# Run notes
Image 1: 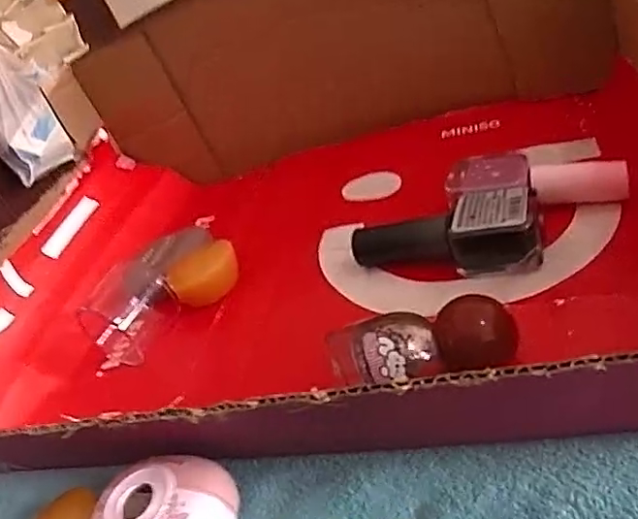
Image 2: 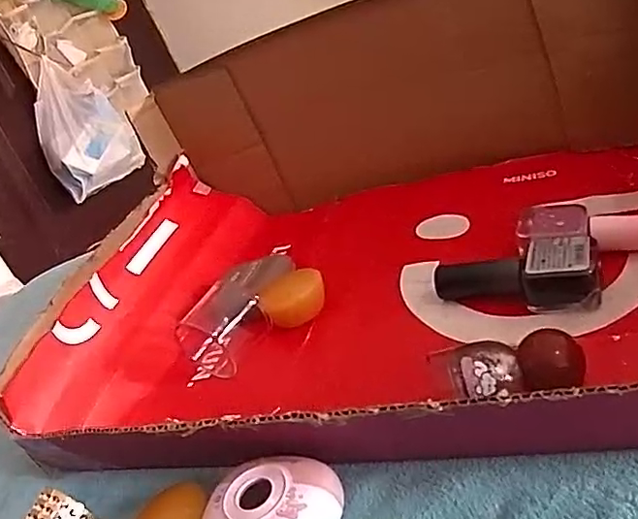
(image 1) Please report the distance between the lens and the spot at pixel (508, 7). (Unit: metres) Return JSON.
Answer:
{"result_m": 0.314}
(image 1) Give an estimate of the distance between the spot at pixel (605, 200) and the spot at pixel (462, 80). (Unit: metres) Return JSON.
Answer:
{"result_m": 0.151}
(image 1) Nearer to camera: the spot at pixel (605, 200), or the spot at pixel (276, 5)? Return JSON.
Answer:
{"result": "spot at pixel (605, 200)"}
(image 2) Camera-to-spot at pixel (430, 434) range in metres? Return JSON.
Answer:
{"result_m": 0.183}
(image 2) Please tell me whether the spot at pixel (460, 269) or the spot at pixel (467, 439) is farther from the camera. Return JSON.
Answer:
{"result": "spot at pixel (460, 269)"}
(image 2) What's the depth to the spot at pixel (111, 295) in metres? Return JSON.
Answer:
{"result_m": 0.373}
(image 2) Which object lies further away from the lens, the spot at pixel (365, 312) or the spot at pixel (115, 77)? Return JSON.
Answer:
{"result": "spot at pixel (115, 77)"}
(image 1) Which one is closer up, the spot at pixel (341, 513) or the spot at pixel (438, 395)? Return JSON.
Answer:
{"result": "spot at pixel (438, 395)"}
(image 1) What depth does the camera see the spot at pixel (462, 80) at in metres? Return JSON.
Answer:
{"result_m": 0.349}
